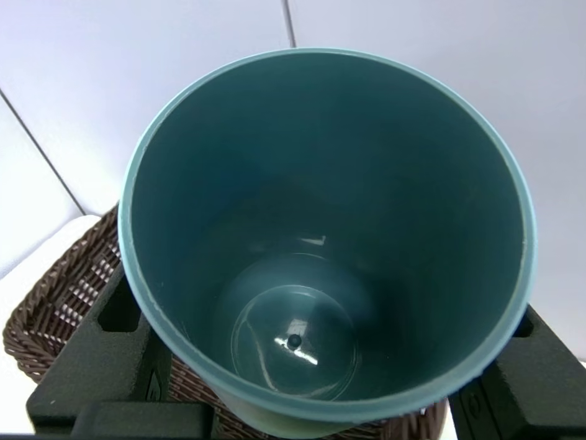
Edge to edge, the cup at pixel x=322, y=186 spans 0.07 metres.
